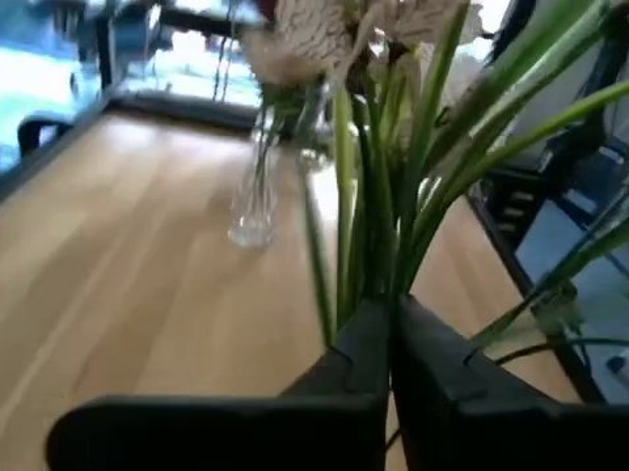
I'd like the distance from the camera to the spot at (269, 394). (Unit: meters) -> Looks like 0.403 m.
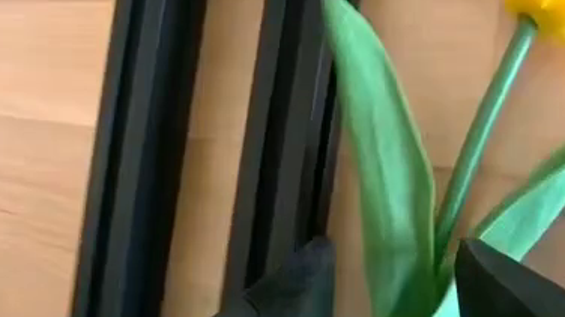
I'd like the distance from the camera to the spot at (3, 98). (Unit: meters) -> Looks like 0.205 m.
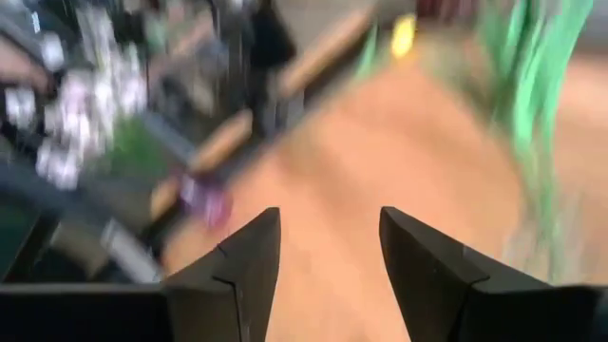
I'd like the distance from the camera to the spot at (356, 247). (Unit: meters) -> Looks like 0.441 m.
